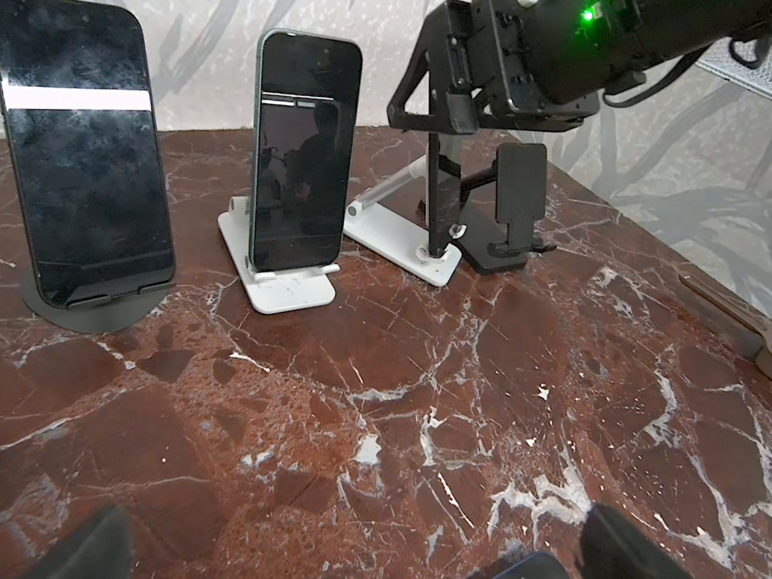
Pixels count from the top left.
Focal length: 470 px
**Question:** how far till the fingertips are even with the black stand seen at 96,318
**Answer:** Around 18 cm forward.

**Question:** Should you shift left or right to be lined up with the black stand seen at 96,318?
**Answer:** My answer: left.

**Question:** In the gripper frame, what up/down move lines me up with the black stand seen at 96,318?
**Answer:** The gripper should go 7 cm down.

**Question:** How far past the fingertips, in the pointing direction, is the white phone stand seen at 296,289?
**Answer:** It's 24 cm.

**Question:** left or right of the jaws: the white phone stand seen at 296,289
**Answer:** Confirmed: left.

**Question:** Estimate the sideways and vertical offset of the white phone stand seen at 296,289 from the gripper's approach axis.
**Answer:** You'd move 4 cm left and 9 cm down.

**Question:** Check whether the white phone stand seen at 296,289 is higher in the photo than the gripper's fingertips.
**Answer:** Yes.

